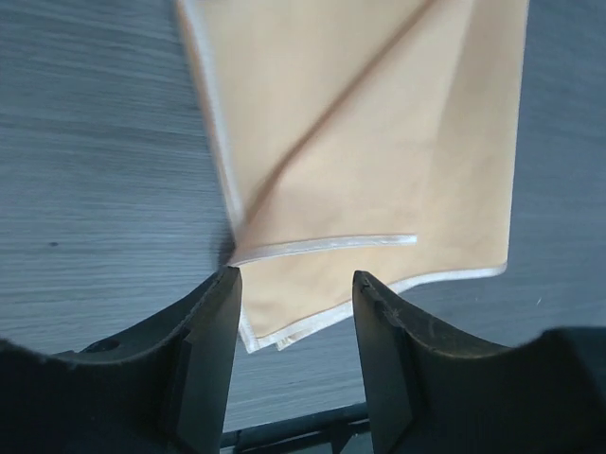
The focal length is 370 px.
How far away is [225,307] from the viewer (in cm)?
11.7

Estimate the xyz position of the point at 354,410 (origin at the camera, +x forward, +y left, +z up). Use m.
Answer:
(0.364, -0.050, -0.178)

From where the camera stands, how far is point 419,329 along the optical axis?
0.270ft

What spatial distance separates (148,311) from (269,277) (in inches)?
3.21

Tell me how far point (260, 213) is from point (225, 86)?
7.7 centimetres

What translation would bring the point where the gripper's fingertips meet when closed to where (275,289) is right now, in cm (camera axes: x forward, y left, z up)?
(11.9, 1.7, -2.6)

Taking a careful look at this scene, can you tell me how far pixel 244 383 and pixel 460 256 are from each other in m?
0.209

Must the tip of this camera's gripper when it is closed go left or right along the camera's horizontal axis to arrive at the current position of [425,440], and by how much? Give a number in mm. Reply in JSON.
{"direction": "right", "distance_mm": 27}

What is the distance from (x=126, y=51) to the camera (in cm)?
18.2

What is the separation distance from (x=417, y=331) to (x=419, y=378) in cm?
1.6

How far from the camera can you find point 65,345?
0.221 metres

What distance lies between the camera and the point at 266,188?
239 mm

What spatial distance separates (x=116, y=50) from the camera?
180 mm

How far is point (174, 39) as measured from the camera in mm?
189

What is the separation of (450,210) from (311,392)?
19.8 cm

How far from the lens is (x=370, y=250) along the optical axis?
29.5 cm

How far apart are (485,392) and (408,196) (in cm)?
25.1

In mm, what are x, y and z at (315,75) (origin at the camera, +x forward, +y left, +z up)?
(226, -7, 94)

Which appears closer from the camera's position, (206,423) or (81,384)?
(81,384)

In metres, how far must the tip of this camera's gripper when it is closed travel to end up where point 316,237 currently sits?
0.104

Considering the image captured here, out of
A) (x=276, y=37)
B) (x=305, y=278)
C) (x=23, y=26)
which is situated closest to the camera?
(x=23, y=26)

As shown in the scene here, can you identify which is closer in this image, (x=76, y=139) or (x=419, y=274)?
(x=76, y=139)

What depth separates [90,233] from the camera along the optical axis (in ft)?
0.671

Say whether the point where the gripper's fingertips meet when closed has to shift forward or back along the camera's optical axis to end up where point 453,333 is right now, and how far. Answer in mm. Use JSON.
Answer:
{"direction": "back", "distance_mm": 69}

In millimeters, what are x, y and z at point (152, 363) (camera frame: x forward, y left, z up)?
(61, 25, -22)

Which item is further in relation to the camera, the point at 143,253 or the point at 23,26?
the point at 143,253

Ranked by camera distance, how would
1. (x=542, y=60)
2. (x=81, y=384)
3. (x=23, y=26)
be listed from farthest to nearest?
(x=542, y=60)
(x=23, y=26)
(x=81, y=384)
